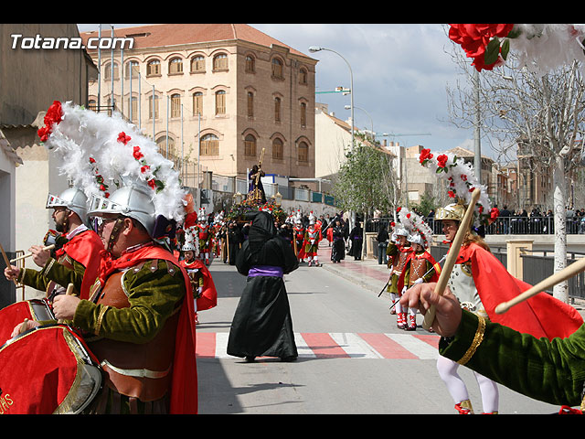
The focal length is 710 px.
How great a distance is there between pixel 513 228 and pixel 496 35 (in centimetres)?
3611

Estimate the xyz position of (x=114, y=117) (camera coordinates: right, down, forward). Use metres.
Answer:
(-1.32, -0.76, 5.27)

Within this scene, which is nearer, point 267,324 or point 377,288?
point 267,324

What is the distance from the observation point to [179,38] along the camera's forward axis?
7250cm

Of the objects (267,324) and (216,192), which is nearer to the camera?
(267,324)

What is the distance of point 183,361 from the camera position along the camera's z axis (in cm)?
387

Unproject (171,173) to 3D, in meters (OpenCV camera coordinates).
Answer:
(-0.77, -0.29, 4.49)

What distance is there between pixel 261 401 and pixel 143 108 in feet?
169

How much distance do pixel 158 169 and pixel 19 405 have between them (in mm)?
1685

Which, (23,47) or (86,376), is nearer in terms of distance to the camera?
(86,376)

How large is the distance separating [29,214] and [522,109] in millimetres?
9677

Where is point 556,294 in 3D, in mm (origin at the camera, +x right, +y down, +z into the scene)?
(5065, 1431, 13648)

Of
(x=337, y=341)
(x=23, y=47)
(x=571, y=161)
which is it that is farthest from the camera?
(x=23, y=47)

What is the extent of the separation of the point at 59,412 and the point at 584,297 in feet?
41.6

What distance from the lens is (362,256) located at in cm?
3428

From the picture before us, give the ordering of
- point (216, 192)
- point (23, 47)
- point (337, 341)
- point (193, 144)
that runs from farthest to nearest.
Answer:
point (193, 144) > point (216, 192) > point (23, 47) > point (337, 341)

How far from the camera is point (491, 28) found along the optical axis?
231 cm

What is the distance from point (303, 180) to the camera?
7731 cm

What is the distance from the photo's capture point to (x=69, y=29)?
22.4m

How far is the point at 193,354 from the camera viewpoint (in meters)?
3.97

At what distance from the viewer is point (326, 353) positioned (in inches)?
404

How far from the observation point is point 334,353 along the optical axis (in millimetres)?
10258

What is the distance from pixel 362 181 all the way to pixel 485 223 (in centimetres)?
2844
